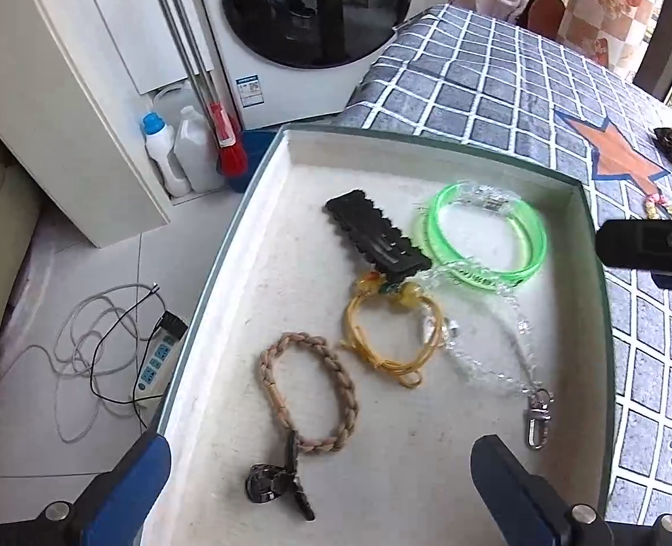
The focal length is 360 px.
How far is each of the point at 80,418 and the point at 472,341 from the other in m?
0.947

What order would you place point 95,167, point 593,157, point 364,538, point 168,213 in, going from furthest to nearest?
1. point 168,213
2. point 95,167
3. point 593,157
4. point 364,538

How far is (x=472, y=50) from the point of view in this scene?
1.243 ft

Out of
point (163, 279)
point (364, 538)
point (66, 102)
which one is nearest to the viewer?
point (364, 538)

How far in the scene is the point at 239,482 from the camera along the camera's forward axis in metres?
0.150

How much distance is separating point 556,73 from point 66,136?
944mm

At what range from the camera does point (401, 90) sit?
30.5 centimetres

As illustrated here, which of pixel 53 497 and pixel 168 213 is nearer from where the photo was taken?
pixel 53 497

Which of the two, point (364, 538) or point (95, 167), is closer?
point (364, 538)

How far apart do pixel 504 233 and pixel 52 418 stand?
1078 mm

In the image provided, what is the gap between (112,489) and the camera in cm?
6.2

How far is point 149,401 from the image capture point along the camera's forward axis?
706mm

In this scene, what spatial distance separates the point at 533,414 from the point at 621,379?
0.078 metres

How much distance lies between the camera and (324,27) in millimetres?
837

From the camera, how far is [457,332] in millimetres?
183

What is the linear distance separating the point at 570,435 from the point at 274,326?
0.577ft

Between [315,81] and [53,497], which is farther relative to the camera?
[315,81]

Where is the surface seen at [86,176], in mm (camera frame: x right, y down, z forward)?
(-629, -277, 743)

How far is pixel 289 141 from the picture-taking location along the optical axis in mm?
241

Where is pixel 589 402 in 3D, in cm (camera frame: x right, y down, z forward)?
(13.5, 6.1, 14.6)

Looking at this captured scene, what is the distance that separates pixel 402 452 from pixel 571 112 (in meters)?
0.386

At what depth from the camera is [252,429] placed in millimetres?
164

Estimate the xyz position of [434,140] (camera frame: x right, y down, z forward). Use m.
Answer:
(0.065, -0.089, 0.221)
